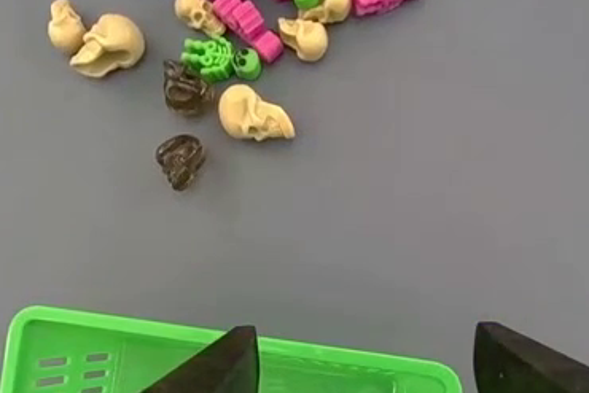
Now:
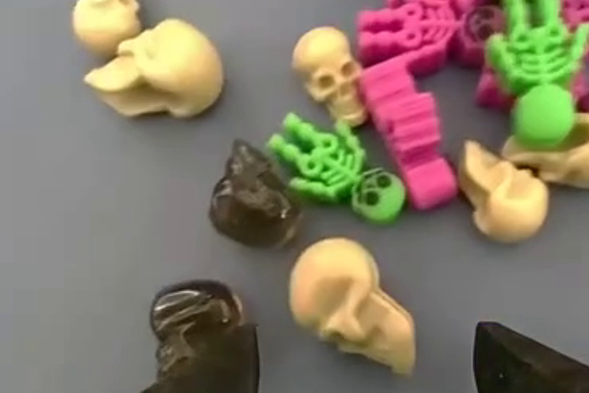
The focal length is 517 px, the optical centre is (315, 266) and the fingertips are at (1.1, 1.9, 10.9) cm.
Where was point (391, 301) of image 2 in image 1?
[269, 103]
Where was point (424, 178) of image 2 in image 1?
[264, 44]
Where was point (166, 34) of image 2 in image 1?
[106, 21]
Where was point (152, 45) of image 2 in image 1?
[101, 30]
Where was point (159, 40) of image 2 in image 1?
[105, 26]
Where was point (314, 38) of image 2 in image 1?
out of view
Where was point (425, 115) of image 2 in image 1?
[251, 11]
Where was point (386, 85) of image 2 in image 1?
[227, 6]
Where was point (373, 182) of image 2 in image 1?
[240, 54]
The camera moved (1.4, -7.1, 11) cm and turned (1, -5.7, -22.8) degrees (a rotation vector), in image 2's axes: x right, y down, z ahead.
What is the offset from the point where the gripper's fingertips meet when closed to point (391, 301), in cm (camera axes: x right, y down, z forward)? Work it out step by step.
Same point in image 1: (269, 103)
Lens distortion: small
With the camera's turn undone = (269, 103) rotated by (-1, 5.7, 22.8) degrees = (384, 117)
Shift in y = 117 − 301 = -184 px
Pixels from centre = 117 − 266 = -149 px
Depth = (focal length × move down − pixels from centre × move ahead) / shift = (517 × (-7.1) − (-149) × 11) / (-184) = (-3670.7 − (-1639)) / (-184) = -2031.7 / (-184) = 11.0 cm
Right of the camera = (x − centre x) × depth / focal length = (391 − 315) × 11.0 / 517 = 1.6 cm
Down from the camera = (y − centre y) × depth / focal length = (301 − 266) × 11.0 / 517 = 0.7 cm
Offset = (right, down, depth) − fingertips = (1.6, 0.7, 11.0) − (1.1, 1.9, 10.9) = (0.5, -1.2, 0.1) cm
Would closing now pinch that exact spot? maybe
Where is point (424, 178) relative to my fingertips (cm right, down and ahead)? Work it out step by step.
Same point in image 1: (264, 44)
Lens distortion: small
With the camera's turn undone = (264, 44) rotated by (-1, 5.7, 22.8) degrees = (402, 61)
Shift in y = 61 − 178 = -117 px
Pixels from centre = 61 − 266 = -205 px
Depth = (focal length × move down − pixels from centre × move ahead) / shift = (517 × (-7.1) − (-205) × 11) / (-117) = (-3670.7 − (-2255)) / (-117) = -1415.7 / (-117) = 12.1 cm
Right of the camera = (x − centre x) × depth / focal length = (424 − 315) × 12.1 / 517 = 2.6 cm
Down from the camera = (y − centre y) × depth / focal length = (178 − 266) × 12.1 / 517 = -2.1 cm
Offset = (right, down, depth) − fingertips = (2.6, -2.1, 12.1) − (1.1, 1.9, 10.9) = (1.5, -4.0, 1.2) cm
Would closing now pinch that exact spot? no
